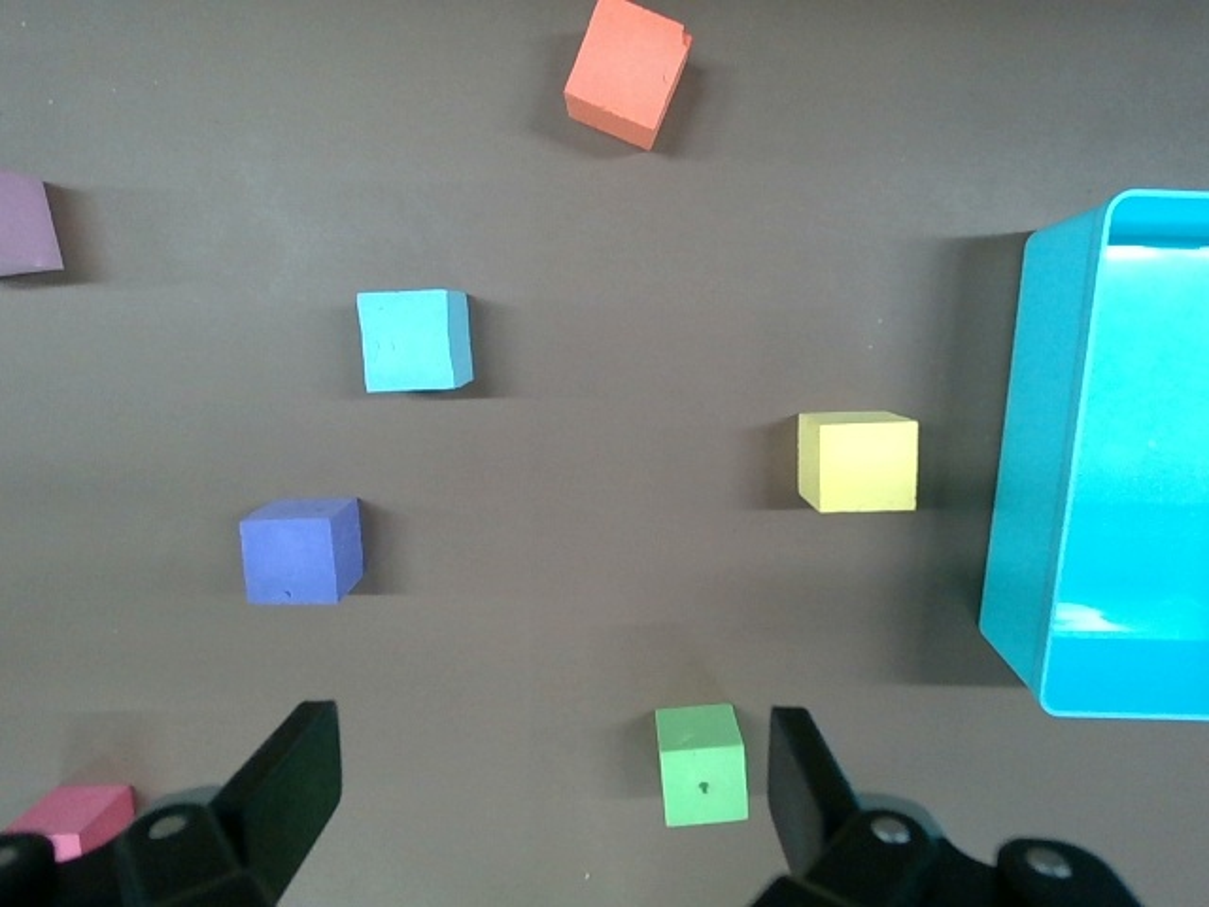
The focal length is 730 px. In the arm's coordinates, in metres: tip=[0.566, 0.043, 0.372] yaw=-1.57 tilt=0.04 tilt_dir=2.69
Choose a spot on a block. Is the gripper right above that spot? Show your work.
Block: at (631, 57)
Where the gripper would land: (597, 462)
Offset right in the image ≈ 0.024 m
Offset up in the image ≈ 0.253 m
Image right, in the arm's axes = (cos(yaw), sin(yaw)) = (cos(-1.57), sin(-1.57)) = (0.001, -1.000)
Image up, in the arm's axes = (-sin(yaw), cos(yaw)) = (1.000, 0.001)
Move = offset right × image right + offset up × image up = 0.024 × (0.001, -1.000) + 0.253 × (1.000, 0.001) = (0.253, -0.024) m
Goal = tip + move = (0.566, 0.043) + (0.253, -0.024) = (0.819, 0.019) m
Length of the move = √(0.253² + (-0.024)²) = 0.254 m
Lined up (within 0.02 m)? 0.254 ≥ 0.02, so no
